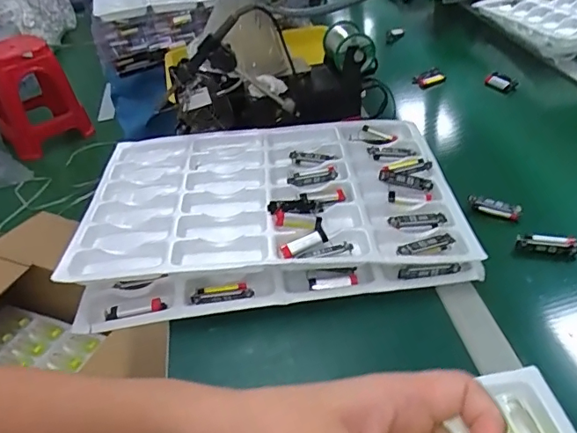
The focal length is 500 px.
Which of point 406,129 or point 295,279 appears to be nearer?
point 295,279

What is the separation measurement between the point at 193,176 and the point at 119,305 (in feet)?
0.681

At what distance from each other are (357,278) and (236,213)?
17.1 centimetres

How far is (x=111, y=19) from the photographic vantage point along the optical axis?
1.199 meters

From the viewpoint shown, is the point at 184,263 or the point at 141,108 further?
the point at 141,108

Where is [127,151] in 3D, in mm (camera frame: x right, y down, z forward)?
(-249, -100, 770)

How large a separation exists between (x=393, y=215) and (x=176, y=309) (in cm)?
28.7

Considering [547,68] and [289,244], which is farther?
[547,68]

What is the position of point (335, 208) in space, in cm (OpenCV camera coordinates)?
(5.8, -1.0, 61.4)

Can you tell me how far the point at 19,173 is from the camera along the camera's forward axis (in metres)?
2.616

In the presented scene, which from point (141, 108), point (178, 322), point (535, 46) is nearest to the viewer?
point (178, 322)

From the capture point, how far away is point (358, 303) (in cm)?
54.7

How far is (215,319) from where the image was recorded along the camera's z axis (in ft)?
1.760

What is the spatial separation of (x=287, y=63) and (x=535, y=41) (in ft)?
1.903

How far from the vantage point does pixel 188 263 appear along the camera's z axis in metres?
0.562

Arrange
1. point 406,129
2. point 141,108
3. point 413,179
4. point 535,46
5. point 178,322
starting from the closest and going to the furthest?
point 178,322
point 413,179
point 406,129
point 535,46
point 141,108

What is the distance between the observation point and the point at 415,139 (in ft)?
2.410

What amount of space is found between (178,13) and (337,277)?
0.873 metres

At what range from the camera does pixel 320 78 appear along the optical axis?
2.807ft

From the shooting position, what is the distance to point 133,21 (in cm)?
118.7

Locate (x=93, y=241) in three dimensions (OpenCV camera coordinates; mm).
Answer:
(-233, 30, 594)

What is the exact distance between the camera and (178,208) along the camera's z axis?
0.620 meters

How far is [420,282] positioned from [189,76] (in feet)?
1.561
